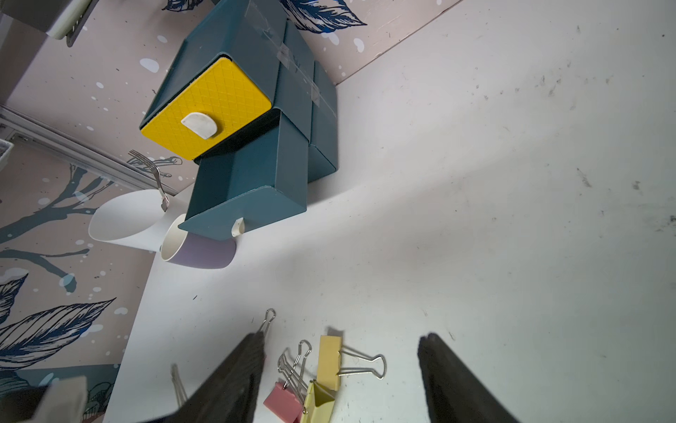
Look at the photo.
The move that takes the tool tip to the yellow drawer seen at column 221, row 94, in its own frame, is six inches left, three inches up and ten inches forward.
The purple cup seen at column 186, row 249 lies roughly sixteen inches from the fingertips.
